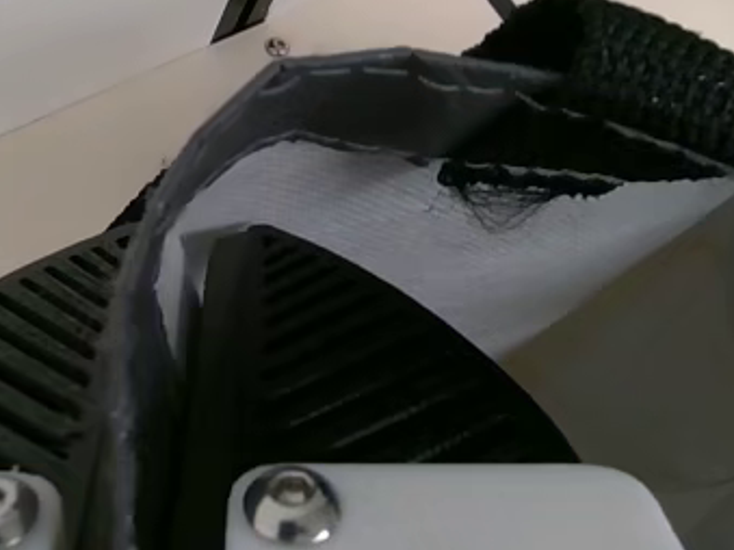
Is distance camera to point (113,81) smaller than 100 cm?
Yes.
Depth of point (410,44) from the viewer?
54.6 cm.
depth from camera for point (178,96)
45.3 cm.
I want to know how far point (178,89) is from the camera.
45.4 cm.
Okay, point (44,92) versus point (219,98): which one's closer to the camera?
Point (44,92).
